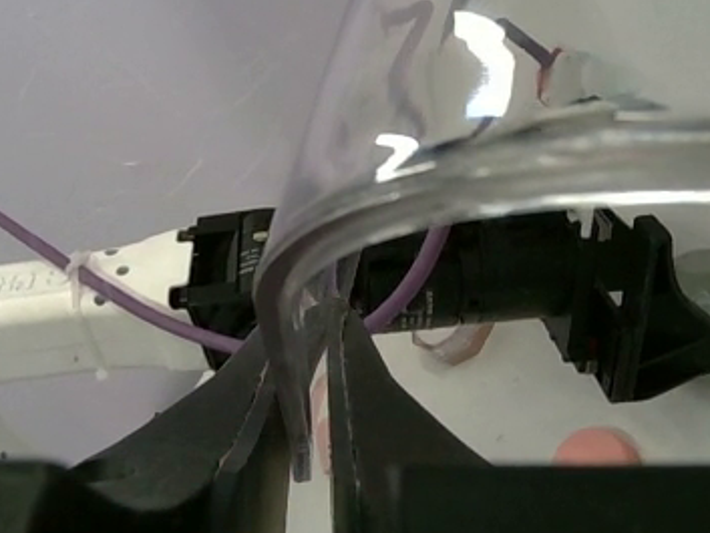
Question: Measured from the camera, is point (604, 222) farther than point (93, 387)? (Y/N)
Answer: N

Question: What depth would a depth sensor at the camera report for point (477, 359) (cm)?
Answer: roughly 62.0 centimeters

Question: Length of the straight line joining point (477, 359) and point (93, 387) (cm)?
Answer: roughly 51.9 centimeters

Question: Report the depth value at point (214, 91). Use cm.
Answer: roughly 88.3 centimeters

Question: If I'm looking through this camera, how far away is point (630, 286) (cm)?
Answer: roughly 39.0 centimeters

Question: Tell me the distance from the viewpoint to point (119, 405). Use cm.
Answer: roughly 95.6 centimeters

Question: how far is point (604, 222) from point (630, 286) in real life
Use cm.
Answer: roughly 3.4 centimeters

